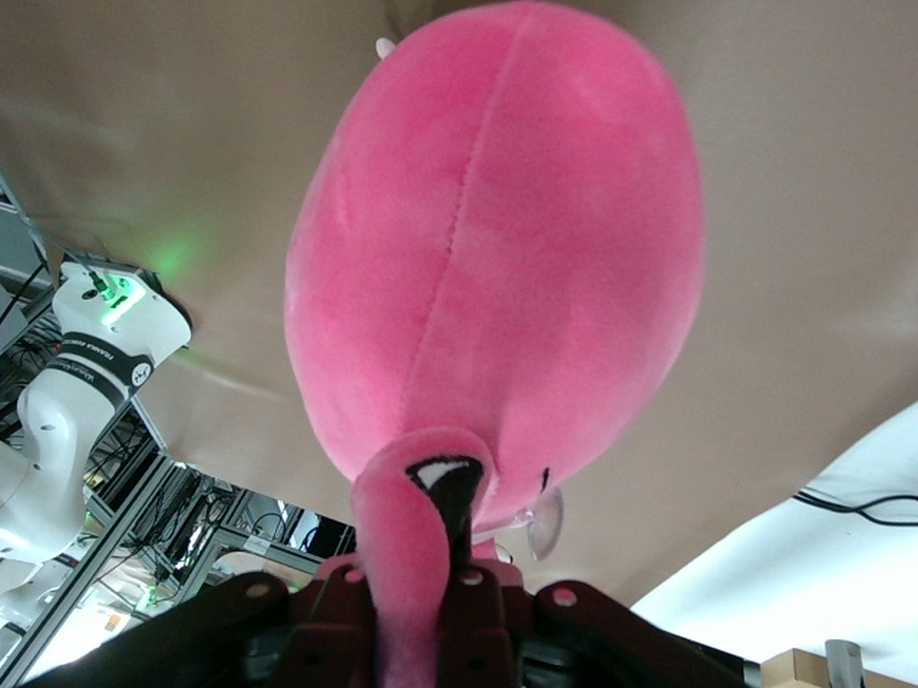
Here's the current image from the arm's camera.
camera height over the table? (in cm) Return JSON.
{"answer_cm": 46.3}
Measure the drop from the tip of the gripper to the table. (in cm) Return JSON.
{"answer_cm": 41.1}
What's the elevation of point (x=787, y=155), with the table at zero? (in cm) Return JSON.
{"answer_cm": 0.0}
